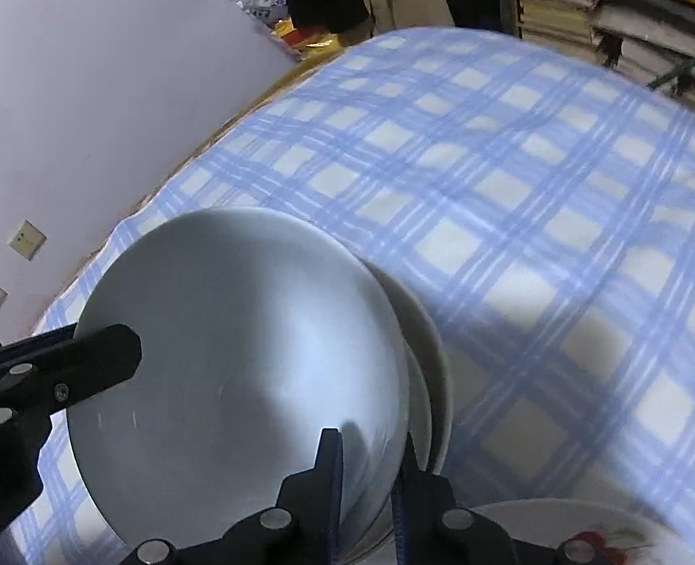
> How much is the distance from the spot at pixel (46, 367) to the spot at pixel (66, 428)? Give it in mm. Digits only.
216
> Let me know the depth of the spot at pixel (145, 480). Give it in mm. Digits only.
121
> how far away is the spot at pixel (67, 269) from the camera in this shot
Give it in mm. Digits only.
954
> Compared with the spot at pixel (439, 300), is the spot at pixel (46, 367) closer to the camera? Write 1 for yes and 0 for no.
1
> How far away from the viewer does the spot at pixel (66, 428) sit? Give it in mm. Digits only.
237
